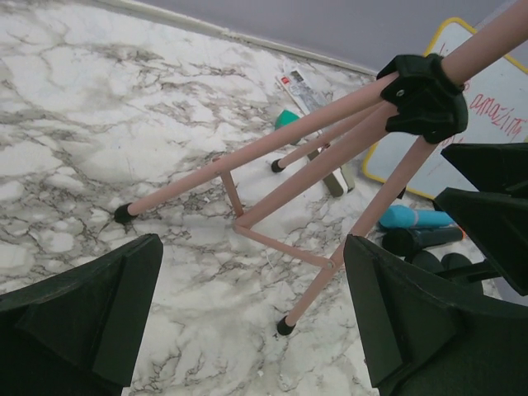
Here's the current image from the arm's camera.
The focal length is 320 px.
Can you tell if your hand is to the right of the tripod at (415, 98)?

no

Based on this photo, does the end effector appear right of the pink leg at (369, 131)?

no

